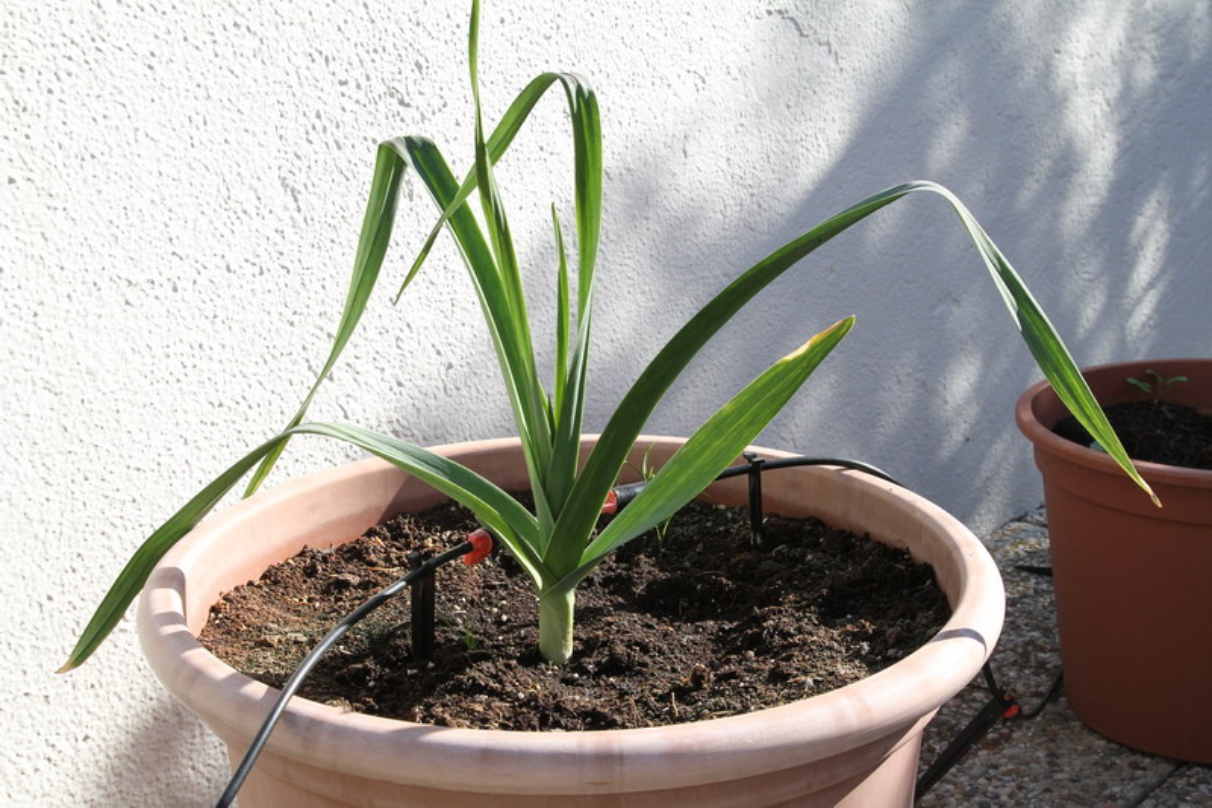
[request] distance from camera to pixel <393, 119> (inches)?
[reply] 55.9
[request] how much behind the terracotta planter seen at <568, 766> is the black plastic stake seen at <423, 611>
In inches, please.
[reply] 7.2
[request] From the viewpoint of this shot, is the pot lip seen at <617, 745> under 64 inches away? True or false?
[reply] True
[request] Please estimate how far the pot lip seen at <617, 745> lies from the black plastic stake seen at <423, 611>. In inches, please.
[reply] 8.6
[request] Please tell me the depth of the green leaf seen at <776, 269> as seen from the camera. In inches, please.
[reply] 39.4
[request] What's the z-distance of the black drip tube seen at <458, 551> from the camera (inches)?
[reply] 43.5
